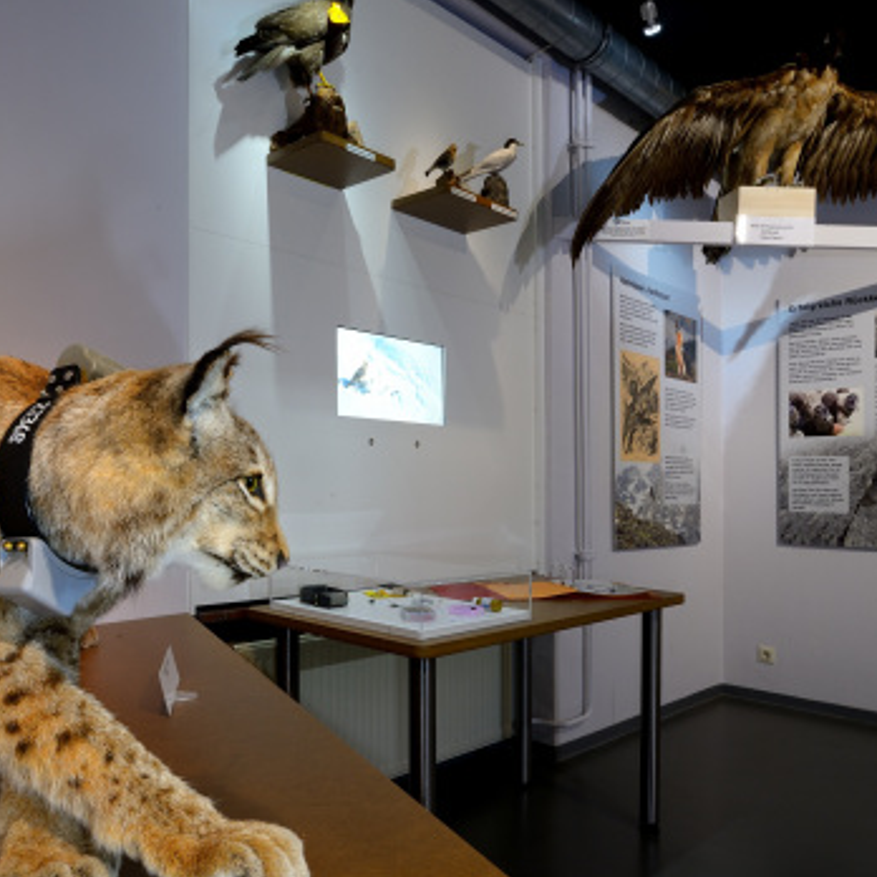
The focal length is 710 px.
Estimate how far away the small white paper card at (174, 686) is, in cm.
117.9
